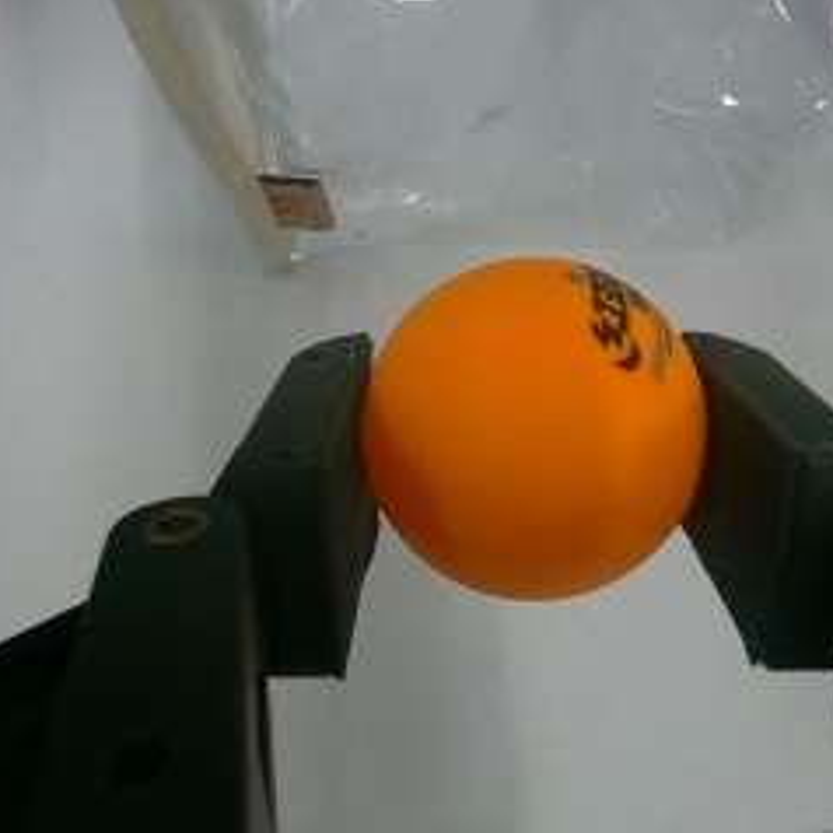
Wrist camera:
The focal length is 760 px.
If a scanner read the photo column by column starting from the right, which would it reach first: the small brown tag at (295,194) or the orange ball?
the orange ball
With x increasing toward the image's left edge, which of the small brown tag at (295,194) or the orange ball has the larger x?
the small brown tag
